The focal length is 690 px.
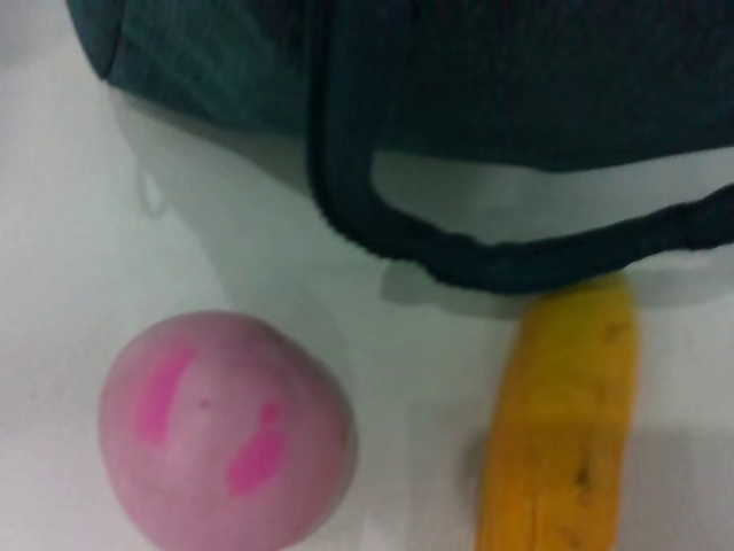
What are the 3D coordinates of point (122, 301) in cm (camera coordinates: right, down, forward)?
(-8.8, 0.8, 24.3)

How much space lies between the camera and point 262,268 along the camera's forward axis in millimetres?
252

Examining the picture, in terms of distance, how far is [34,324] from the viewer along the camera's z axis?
23.7cm

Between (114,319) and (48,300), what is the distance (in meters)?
0.023

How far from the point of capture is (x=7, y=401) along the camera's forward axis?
228 mm

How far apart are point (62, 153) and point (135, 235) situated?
1.72 inches

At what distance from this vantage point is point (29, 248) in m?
0.245

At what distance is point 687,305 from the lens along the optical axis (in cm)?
25.7

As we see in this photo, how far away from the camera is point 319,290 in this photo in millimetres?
252

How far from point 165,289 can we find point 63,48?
0.106m

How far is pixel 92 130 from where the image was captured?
0.867 ft

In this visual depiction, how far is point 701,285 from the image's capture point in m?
0.262

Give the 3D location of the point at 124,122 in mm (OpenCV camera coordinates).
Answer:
(-93, -58, 261)

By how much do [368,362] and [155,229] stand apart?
0.299ft

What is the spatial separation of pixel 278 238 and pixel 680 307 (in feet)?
0.492

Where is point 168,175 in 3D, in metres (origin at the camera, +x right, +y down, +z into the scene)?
(-0.076, -0.038, 0.256)

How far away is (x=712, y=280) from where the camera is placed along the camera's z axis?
26.3cm

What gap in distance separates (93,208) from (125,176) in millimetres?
17
